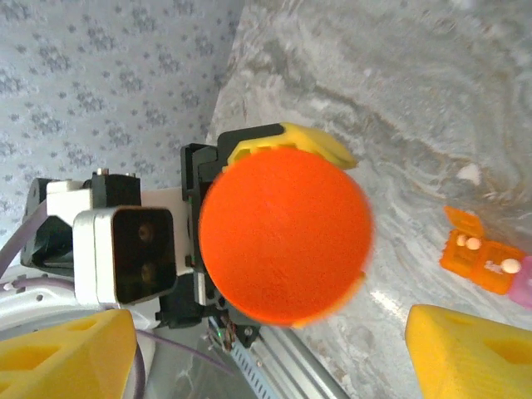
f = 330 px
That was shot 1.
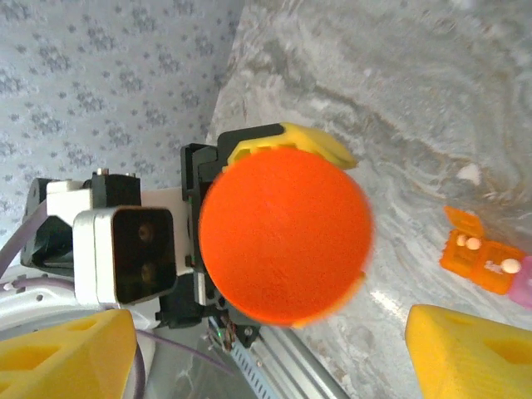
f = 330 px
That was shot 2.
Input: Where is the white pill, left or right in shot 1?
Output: right
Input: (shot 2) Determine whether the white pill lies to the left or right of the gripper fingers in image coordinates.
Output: right
